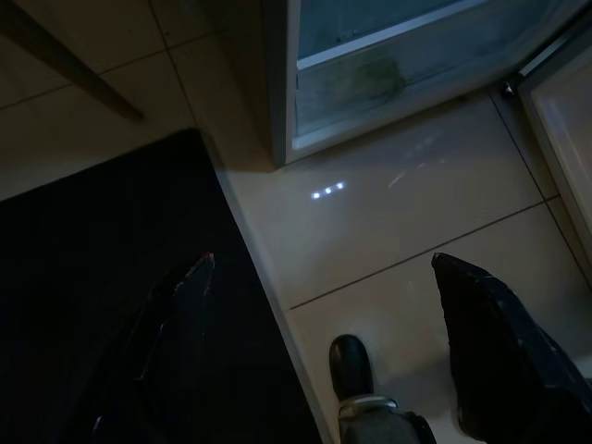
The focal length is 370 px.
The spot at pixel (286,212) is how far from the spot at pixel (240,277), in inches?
5.8 in
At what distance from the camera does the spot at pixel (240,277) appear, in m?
0.682 m
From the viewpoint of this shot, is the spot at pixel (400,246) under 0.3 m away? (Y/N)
N
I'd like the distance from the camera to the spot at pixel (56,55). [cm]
50.9 cm
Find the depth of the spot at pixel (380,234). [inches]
27.7 in
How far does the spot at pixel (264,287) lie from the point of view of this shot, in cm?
68.3 cm
